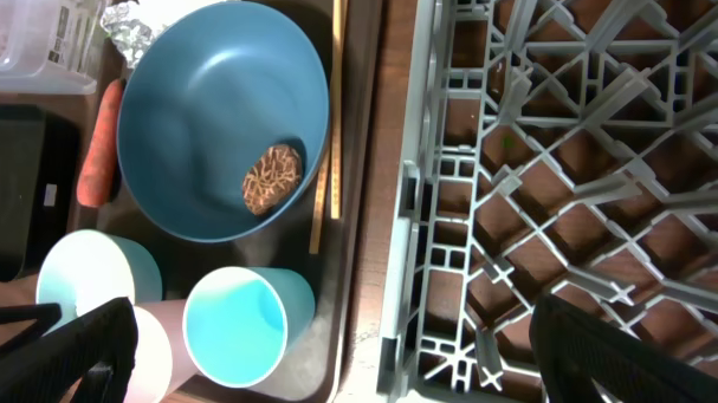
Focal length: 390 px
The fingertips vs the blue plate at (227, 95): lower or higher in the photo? lower
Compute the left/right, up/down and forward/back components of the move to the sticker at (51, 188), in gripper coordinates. 300 mm to the left / 94 mm down / 288 mm forward
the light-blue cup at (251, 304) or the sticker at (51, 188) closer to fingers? the light-blue cup
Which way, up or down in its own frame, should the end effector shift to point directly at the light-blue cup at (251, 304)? down
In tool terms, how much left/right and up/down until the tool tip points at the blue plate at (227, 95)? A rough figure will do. 105 mm to the left / 1 mm up
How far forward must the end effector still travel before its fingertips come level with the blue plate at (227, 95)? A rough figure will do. 295 mm
